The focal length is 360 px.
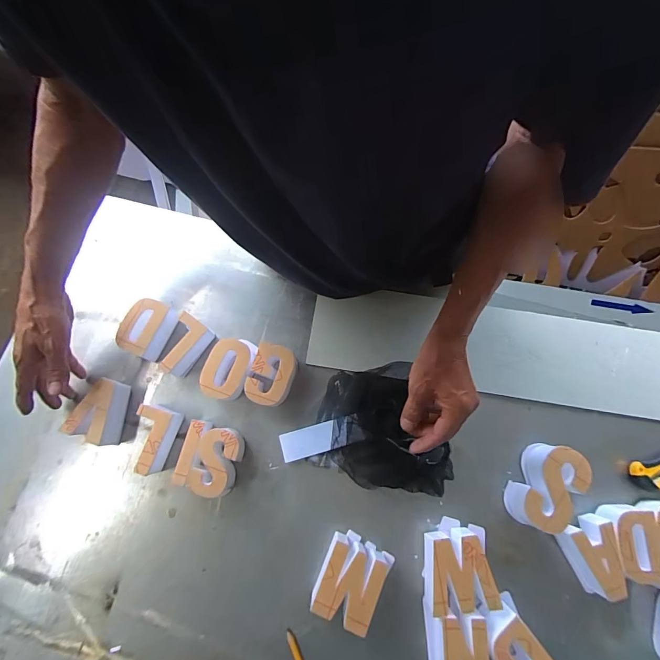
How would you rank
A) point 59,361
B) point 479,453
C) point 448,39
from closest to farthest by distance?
point 448,39
point 59,361
point 479,453

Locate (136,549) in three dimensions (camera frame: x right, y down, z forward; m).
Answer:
(-0.261, 0.296, 0.491)

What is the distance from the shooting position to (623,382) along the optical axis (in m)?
0.562

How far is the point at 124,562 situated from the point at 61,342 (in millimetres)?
303

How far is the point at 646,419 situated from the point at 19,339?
86.1 centimetres

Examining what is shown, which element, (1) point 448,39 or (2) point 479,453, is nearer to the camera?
(1) point 448,39

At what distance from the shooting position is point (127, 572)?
0.484m

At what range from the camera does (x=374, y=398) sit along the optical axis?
52.5cm

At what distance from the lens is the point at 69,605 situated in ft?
1.547

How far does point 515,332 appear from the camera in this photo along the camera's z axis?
0.581 metres

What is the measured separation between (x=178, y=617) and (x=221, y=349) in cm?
35.2

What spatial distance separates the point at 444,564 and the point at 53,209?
63.2 centimetres

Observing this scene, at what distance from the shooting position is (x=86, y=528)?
49.0 cm

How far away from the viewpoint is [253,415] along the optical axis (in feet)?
1.767

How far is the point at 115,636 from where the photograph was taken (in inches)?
18.33

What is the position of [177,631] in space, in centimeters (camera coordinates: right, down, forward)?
(-19.7, 38.9, 46.9)

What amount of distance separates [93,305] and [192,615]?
479mm

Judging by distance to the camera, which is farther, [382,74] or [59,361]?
[59,361]

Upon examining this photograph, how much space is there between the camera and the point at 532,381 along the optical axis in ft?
1.865

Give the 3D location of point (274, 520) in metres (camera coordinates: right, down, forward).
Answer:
(-0.076, 0.263, 0.501)

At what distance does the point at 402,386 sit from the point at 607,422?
32.0 cm

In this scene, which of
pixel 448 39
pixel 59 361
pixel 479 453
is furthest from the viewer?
pixel 479 453

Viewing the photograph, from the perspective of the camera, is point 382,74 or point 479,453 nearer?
point 382,74
